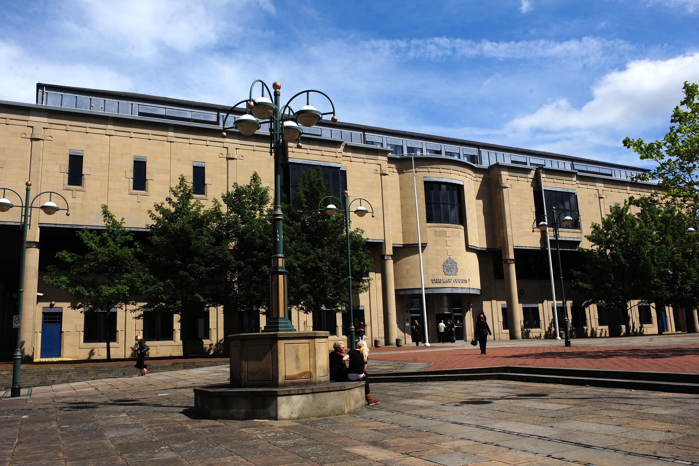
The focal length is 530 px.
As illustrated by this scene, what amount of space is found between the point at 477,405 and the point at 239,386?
15.6 feet

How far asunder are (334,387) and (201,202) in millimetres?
26158

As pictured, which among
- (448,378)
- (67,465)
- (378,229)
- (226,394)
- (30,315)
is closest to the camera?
(67,465)

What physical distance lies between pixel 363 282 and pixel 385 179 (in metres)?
11.5

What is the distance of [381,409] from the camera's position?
10711mm

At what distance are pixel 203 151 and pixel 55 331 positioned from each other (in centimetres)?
1441

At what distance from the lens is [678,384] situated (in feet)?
35.2

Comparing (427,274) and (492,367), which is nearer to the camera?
(492,367)

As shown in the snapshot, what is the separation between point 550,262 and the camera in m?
44.8

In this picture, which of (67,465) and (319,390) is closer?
(67,465)

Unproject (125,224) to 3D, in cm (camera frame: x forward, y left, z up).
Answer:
(3212, 1354, 54)

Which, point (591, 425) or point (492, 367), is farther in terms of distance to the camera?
point (492, 367)

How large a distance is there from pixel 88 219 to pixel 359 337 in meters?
18.0

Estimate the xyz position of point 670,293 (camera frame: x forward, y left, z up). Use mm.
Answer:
(43531, -26230, -4920)

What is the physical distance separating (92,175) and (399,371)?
23904 millimetres

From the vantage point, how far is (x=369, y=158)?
135 ft

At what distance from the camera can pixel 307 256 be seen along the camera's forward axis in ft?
99.6

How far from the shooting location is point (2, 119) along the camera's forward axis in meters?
30.1

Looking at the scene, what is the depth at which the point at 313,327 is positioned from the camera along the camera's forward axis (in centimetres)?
3762

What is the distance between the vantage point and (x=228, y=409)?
32.4 ft

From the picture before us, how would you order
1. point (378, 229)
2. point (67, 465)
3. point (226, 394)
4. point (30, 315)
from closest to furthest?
point (67, 465)
point (226, 394)
point (30, 315)
point (378, 229)

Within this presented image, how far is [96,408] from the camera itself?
12.5 metres

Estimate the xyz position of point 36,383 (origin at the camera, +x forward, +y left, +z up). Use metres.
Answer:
(21.25, 12.51, -6.00)
